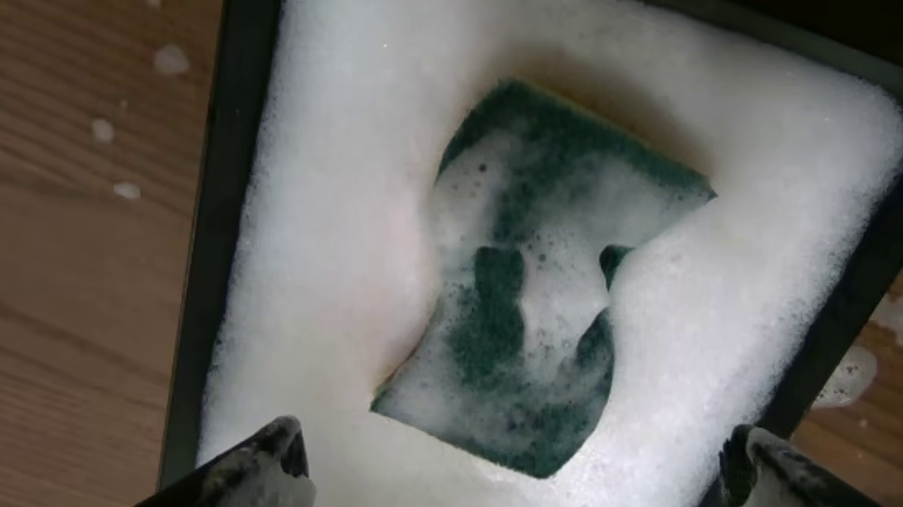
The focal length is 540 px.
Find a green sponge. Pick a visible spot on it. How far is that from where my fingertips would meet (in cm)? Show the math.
Where the fingertips would meet: at (508, 452), depth ≈ 9.5 cm
Green sponge: at (535, 294), depth ≈ 16.7 cm
Ahead = object depth - fingertip depth = 16.7 - 9.5 = 7.2 cm
Right of the fingertips ≈ 0.8 cm
Down from the fingertips ≈ -2.4 cm
Straight-line distance = √(ahead² + right² + down²) = √(7.2² + 0.8² + (-2.4)²) = 7.6 cm
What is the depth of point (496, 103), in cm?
15.5
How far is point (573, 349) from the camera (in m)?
0.175
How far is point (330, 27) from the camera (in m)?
0.159
